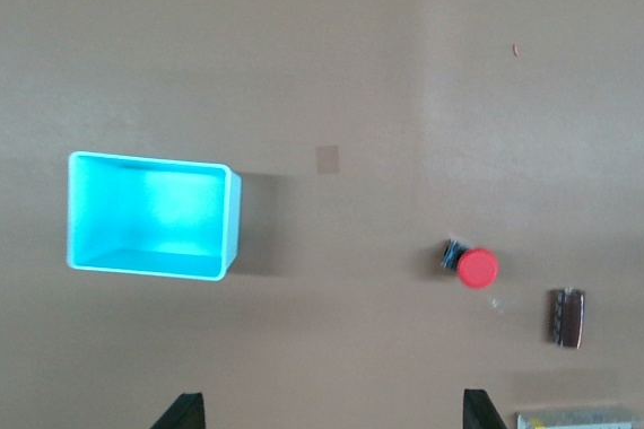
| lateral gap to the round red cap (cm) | right 11.6 |
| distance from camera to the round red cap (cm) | 41.0 |
